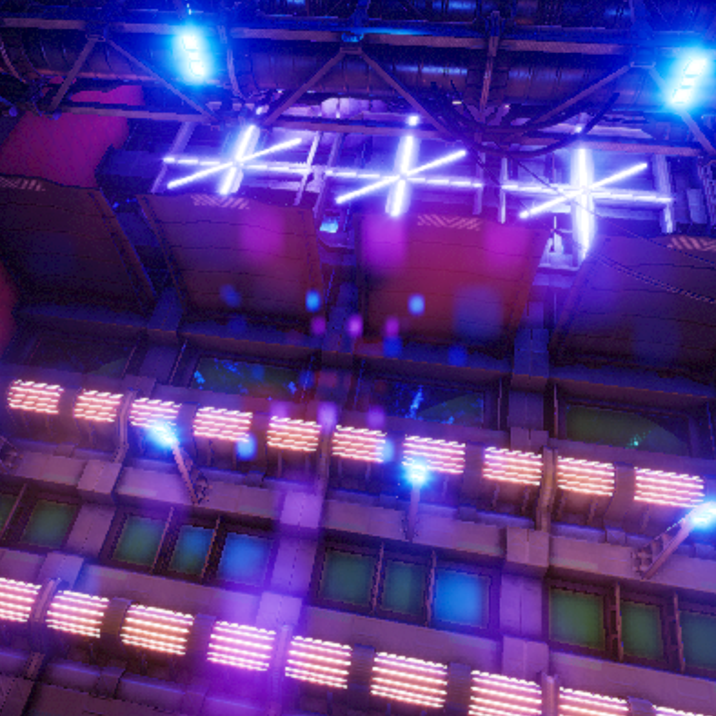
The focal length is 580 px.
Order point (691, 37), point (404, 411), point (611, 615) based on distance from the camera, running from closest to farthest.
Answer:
1. point (691, 37)
2. point (611, 615)
3. point (404, 411)

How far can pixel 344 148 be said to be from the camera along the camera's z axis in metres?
20.9

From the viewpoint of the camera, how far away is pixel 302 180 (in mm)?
18599

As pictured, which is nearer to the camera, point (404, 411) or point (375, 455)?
point (375, 455)

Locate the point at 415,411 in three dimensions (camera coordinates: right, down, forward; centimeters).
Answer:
(149, 143, 1538)

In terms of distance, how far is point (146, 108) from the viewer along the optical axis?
12.9 meters

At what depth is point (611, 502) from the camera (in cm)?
1299

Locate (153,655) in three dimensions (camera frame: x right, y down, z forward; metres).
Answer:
(-4.23, 6.14, 11.80)

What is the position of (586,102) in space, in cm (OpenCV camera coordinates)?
(433, -485, 1126)

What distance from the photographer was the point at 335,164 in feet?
63.1

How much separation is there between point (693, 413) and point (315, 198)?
12637 mm

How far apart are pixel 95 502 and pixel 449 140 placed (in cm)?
1160

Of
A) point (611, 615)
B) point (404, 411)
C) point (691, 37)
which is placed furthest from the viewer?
point (404, 411)

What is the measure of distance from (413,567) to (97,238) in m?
11.3

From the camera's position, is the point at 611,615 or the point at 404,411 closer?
the point at 611,615

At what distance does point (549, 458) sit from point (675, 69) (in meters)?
7.97

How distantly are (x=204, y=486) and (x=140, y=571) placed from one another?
2352 millimetres

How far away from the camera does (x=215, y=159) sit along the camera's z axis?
19346mm

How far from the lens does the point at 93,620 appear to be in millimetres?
11650

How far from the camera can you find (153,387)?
15089 millimetres

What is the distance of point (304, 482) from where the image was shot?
46.2 feet

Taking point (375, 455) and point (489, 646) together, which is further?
point (375, 455)

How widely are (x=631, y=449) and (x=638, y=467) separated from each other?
458mm
